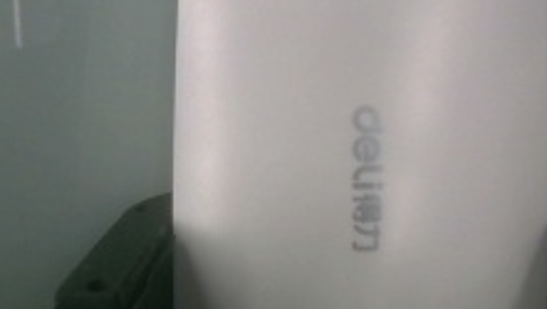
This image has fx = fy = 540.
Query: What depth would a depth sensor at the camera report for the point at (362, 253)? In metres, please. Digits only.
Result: 0.083
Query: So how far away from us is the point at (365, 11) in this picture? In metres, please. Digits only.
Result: 0.086
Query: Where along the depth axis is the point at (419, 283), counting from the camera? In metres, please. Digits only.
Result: 0.081
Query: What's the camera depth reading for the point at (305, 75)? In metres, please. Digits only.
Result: 0.085
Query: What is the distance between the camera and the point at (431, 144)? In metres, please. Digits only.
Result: 0.082
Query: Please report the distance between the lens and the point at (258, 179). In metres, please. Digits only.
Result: 0.086
